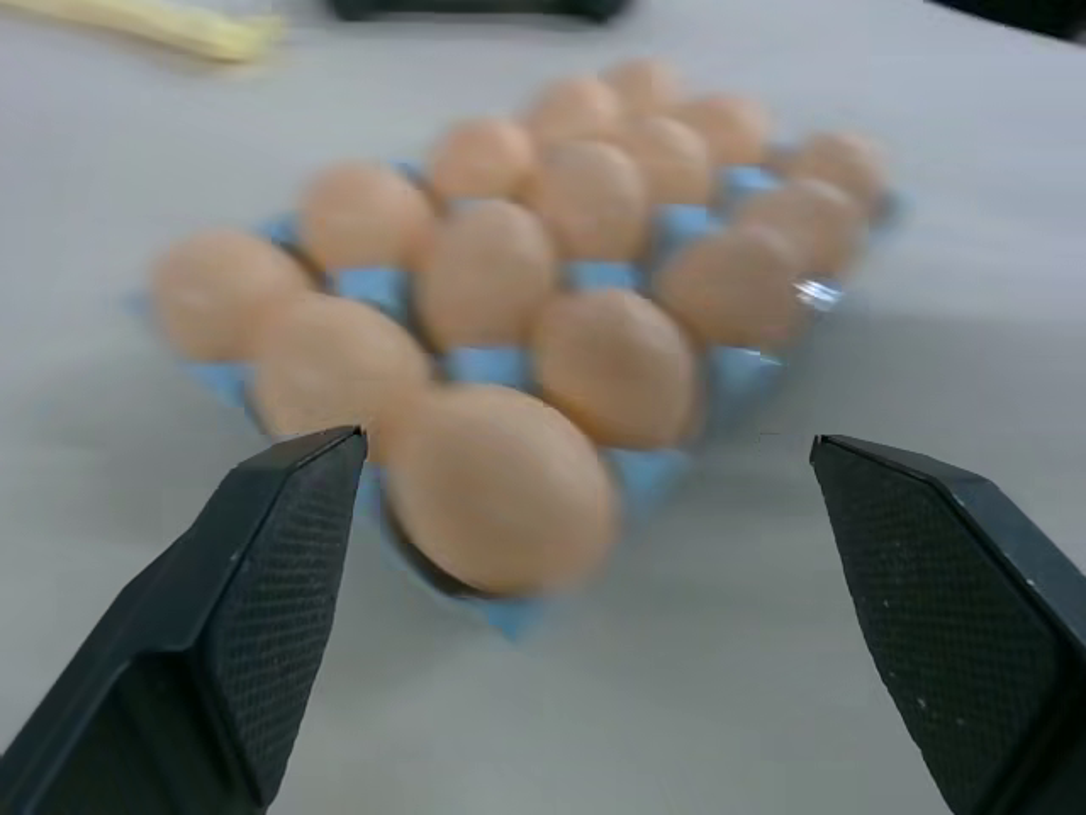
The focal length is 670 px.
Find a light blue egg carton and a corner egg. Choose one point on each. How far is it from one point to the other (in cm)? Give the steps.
Light blue egg carton: at (740, 374), depth ≈ 17.9 cm
Corner egg: at (224, 281), depth ≈ 17.2 cm
Offset across the image ≈ 13.7 cm
Depth offset = 17.9 - 17.2 = 0.7 cm
Distance = √(offset across the image² + depth offset²) = √(13.7² + 0.7²) = 13.7 cm
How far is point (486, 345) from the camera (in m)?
0.180
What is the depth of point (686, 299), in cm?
18.4
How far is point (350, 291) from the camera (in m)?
0.190
